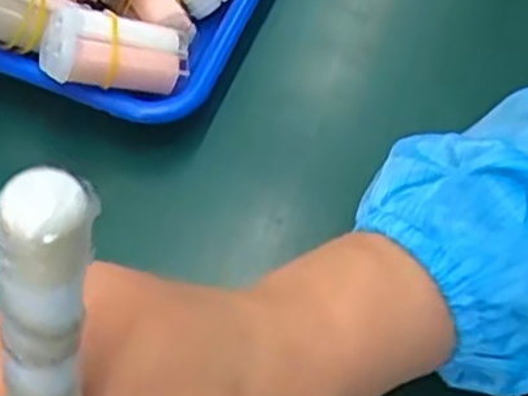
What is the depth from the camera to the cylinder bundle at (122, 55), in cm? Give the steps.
Edge pixels: (41, 41), (185, 60)
Real size parallel to the image plane: about 7.0 cm
Apparent size = sqrt((185 - 41)^2 + (60 - 41)^2) = 145 px
Focal length: about 770 px
Distance from the camera = focal length * real size / apparent size = 770 * 7.0 / 145 = 37.2 cm
